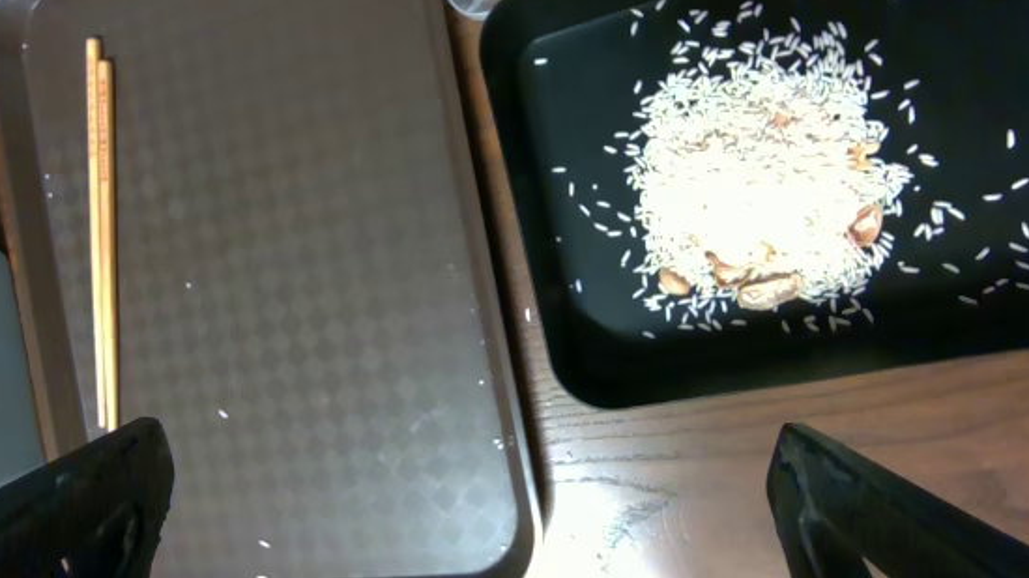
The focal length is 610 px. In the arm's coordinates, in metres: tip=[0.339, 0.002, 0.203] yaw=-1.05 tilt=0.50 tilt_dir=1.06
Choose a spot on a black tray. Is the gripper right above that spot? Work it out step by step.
Black tray: at (562, 320)
Going straight down, the gripper lands at: (580, 323)
Error right in the picture ≈ -0.008 m
Error up in the picture ≈ 0.001 m
Picture right, in the arm's axes = (cos(yaw), sin(yaw)) = (cos(-1.05), sin(-1.05)) = (0.498, -0.867)
Picture up, in the arm's axes = (-sin(yaw), cos(yaw)) = (0.867, 0.498)
Move = error right * picture right + error up * picture up = -0.008 * (0.498, -0.867) + 0.001 * (0.867, 0.498) = (-0.003, 0.007) m
Goal = tip + move = (0.339, 0.002) + (-0.003, 0.007) = (0.336, 0.009) m
Distance to move = sqrt((-0.003)^2 + 0.007^2) = 0.008 m
Lined up (within 0.02 m)? 0.008 < 0.02, so yes
